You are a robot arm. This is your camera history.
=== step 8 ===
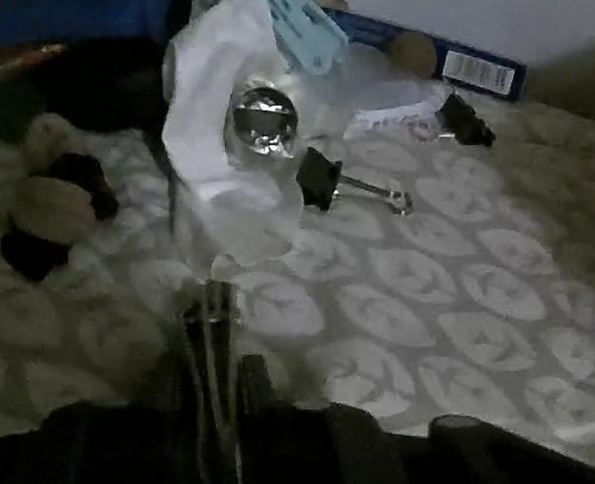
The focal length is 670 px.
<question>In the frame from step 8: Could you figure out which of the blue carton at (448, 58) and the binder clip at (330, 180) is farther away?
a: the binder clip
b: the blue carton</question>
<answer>b: the blue carton</answer>
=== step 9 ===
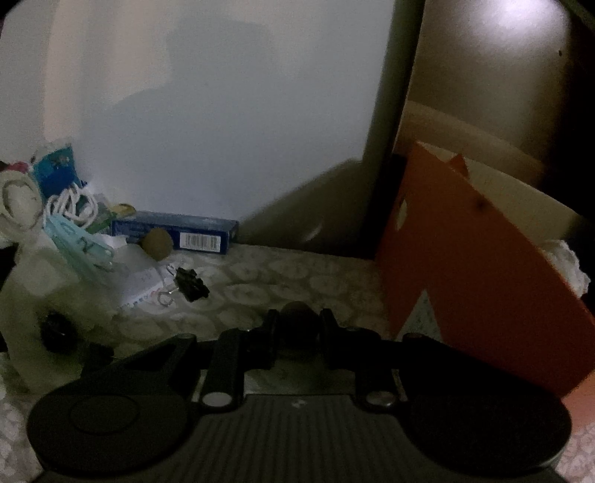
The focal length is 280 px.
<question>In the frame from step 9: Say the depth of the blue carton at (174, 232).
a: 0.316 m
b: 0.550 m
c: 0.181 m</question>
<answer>c: 0.181 m</answer>
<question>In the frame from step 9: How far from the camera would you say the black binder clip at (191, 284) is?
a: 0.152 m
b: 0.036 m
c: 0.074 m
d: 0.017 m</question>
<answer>a: 0.152 m</answer>
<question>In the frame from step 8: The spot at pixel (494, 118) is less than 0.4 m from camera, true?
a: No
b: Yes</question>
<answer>b: Yes</answer>
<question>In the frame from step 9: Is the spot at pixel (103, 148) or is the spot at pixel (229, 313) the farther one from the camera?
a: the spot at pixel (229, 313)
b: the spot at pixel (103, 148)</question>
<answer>b: the spot at pixel (103, 148)</answer>
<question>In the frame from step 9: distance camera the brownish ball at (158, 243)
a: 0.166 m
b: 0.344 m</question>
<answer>a: 0.166 m</answer>
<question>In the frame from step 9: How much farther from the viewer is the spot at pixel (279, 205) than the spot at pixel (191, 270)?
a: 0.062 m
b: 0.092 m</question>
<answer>a: 0.062 m</answer>
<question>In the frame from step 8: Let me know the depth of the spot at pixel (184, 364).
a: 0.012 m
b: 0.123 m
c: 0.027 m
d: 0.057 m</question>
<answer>b: 0.123 m</answer>
